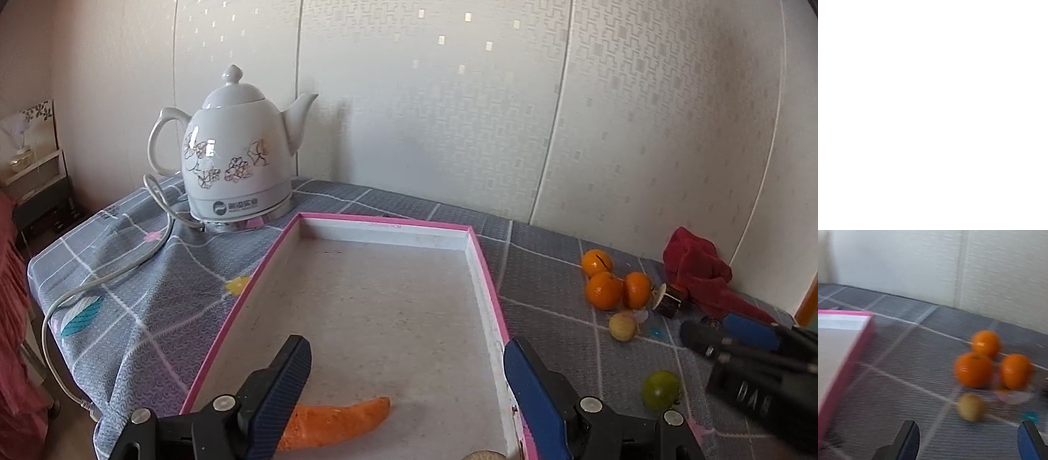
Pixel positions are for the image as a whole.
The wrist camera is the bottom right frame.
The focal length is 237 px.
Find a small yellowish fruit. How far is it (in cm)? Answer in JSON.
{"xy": [970, 406], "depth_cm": 22.0}
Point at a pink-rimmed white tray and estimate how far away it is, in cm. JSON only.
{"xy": [850, 363], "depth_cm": 24.2}
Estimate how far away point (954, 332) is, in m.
0.346
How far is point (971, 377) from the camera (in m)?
0.252
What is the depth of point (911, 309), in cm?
38.0
